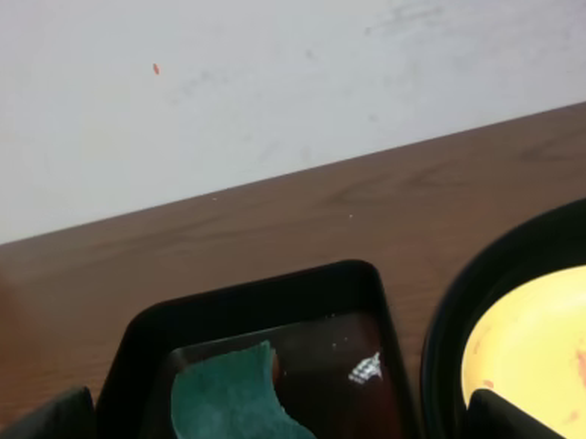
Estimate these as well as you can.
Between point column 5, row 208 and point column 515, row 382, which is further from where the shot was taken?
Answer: point column 5, row 208
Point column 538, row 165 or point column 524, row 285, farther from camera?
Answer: point column 538, row 165
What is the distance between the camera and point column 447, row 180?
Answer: approximately 49.2 centimeters
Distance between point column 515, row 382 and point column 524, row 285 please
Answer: approximately 6.8 centimeters
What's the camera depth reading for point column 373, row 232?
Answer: approximately 44.9 centimeters
